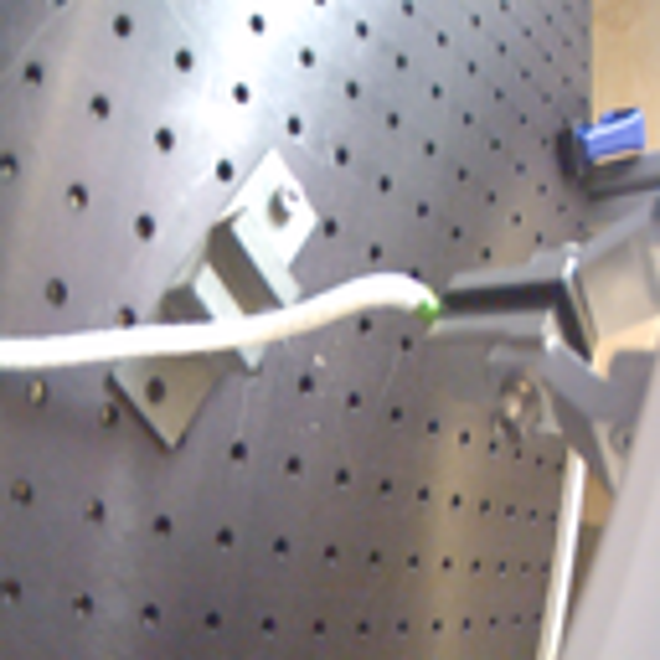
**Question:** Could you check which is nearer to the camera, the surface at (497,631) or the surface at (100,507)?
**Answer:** That's the surface at (100,507).

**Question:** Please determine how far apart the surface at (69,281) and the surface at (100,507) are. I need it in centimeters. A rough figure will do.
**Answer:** That's roughly 6 cm.

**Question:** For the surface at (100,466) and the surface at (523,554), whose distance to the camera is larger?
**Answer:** My answer is the surface at (523,554).

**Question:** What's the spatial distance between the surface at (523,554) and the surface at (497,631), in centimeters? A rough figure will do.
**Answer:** Estimated: 4 cm.

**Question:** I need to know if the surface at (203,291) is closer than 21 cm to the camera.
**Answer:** Yes.

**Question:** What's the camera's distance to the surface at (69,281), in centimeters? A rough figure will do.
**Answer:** The camera is 16 cm from the surface at (69,281).

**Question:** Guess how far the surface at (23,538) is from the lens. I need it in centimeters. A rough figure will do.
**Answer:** Approximately 15 cm.

